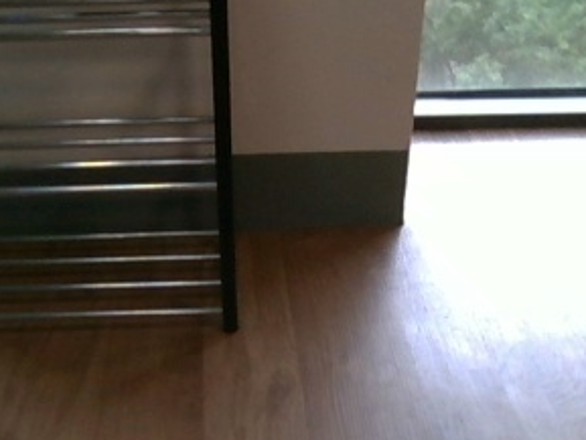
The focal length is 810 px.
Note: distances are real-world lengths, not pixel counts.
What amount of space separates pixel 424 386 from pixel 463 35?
838 millimetres

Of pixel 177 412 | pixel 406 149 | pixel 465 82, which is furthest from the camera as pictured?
pixel 465 82

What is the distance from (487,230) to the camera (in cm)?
118.8

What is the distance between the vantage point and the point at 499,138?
1.480 meters

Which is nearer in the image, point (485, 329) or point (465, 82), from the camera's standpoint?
point (485, 329)

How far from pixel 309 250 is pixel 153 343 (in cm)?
28.8

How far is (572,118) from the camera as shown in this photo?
1528 millimetres

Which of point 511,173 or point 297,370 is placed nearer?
point 297,370

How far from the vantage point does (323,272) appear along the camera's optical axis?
107.6 cm

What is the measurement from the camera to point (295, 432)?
0.808m

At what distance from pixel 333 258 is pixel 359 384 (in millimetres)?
267

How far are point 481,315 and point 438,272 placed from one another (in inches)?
4.08

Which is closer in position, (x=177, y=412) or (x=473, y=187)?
(x=177, y=412)

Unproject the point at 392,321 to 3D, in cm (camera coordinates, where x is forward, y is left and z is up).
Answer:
(98.1, -11.9, -12.4)

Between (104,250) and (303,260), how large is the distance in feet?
0.910

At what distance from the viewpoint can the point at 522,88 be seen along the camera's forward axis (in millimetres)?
1575

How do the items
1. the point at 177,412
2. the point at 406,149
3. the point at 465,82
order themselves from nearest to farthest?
the point at 177,412, the point at 406,149, the point at 465,82

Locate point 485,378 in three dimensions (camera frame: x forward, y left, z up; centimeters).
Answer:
(89.3, -21.2, -17.5)

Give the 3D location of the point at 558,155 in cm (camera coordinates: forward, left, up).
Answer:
(142.2, -45.4, 10.9)

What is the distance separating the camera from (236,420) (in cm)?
82.0

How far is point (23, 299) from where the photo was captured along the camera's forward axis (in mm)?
1007

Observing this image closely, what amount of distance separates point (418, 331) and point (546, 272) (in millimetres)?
233

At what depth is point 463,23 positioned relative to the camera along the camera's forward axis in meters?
1.508
